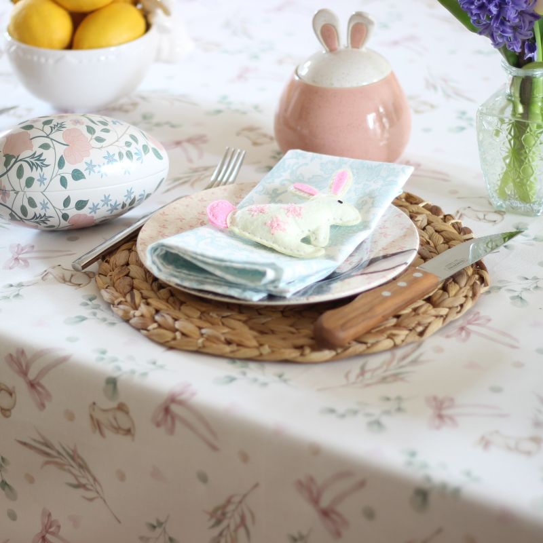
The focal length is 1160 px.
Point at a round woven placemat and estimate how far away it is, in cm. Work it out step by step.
Pixel: (286, 323)
Edge pixels: (118, 315), (487, 285)
Span in pixels = sqrt((487 - 118)**2 + (315 - 285)**2) = 370 px
Real span ~ 24.3 cm
Distance = focal length * real span / span in pixels = 1160 * 24.3 / 370 = 76.2 cm
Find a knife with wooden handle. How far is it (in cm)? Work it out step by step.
Pixel: (400, 291)
Edge pixels: (315, 338), (518, 230)
Span in pixels = sqrt((518 - 315)**2 + (338 - 230)**2) = 230 px
Real span ~ 14.7 cm
Distance = focal length * real span / span in pixels = 1160 * 14.7 / 230 = 74.1 cm
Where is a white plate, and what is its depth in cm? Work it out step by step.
Pixel: (368, 277)
Edge pixels: (142, 228), (409, 263)
Span in pixels = sqrt((409 - 142)**2 + (263 - 228)**2) = 269 px
Real span ~ 18.9 cm
Distance = focal length * real span / span in pixels = 1160 * 18.9 / 269 = 81.5 cm
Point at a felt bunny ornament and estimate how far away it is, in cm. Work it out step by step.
Pixel: (291, 218)
Edge pixels: (212, 224), (358, 210)
Span in pixels = sqrt((358 - 212)**2 + (224 - 210)**2) = 147 px
Real span ~ 10.0 cm
Distance = focal length * real span / span in pixels = 1160 * 10.0 / 147 = 78.9 cm
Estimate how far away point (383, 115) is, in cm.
95.3
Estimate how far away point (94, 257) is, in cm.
82.5
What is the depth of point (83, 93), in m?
1.060
